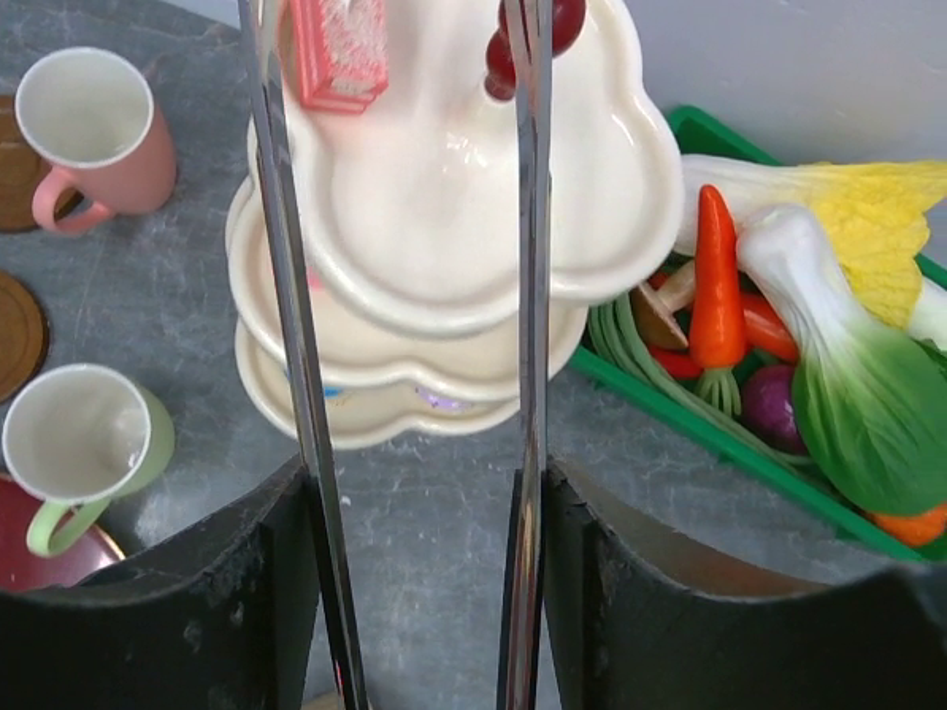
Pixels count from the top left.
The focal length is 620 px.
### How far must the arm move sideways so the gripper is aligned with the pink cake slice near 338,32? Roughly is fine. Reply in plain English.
Estimate: 3 centimeters left.

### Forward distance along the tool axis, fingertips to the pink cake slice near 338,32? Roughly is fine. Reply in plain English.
Approx. 16 centimeters.

